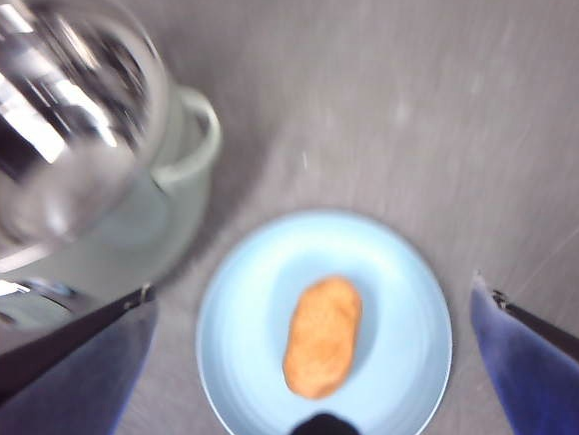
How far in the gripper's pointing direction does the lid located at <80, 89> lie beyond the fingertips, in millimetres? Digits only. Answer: 303
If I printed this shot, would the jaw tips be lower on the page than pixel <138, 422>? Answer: no
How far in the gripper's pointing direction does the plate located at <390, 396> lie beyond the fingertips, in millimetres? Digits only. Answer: 162
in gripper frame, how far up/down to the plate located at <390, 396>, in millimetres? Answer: 192 down
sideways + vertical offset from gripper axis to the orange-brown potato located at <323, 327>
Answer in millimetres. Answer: 5 right, 124 down
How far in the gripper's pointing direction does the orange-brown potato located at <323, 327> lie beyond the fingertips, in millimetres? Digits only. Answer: 157
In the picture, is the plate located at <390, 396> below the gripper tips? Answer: yes
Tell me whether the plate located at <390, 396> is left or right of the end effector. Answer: right
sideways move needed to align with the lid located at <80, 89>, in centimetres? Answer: 21.2 left
